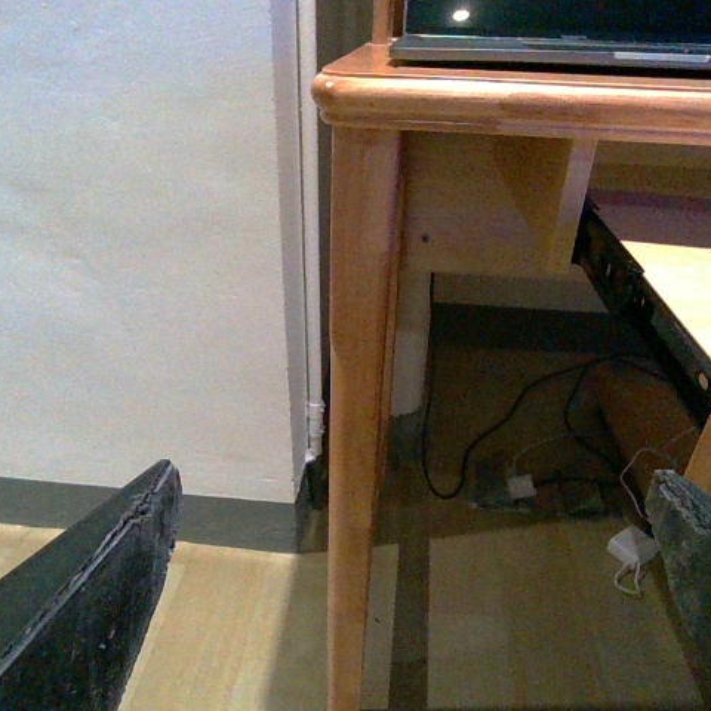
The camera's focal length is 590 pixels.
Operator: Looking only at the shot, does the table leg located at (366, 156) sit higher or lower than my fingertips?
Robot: higher
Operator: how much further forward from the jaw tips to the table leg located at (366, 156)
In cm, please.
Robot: approx. 27.4 cm
